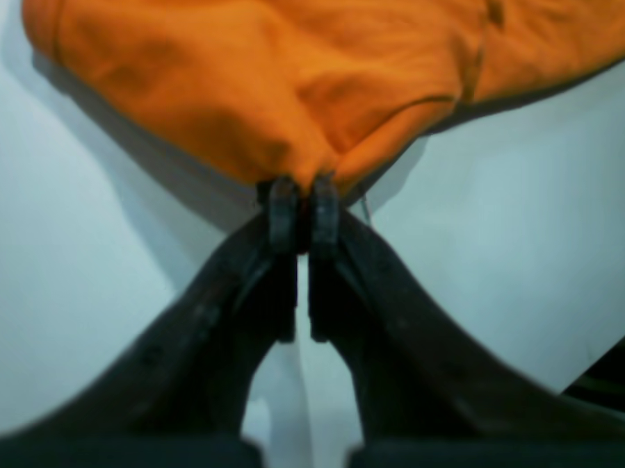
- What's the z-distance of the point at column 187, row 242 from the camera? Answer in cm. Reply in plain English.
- In this image, the depth of the point at column 187, row 242 is roughly 14.0 cm.
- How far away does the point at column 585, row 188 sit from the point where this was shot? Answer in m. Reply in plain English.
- Relative to the camera, the point at column 585, row 188 sits at a depth of 0.244 m.
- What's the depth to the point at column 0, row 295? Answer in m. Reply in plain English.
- The point at column 0, row 295 sits 0.115 m from the camera.
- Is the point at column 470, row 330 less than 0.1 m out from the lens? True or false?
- false
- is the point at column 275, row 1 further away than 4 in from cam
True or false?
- true
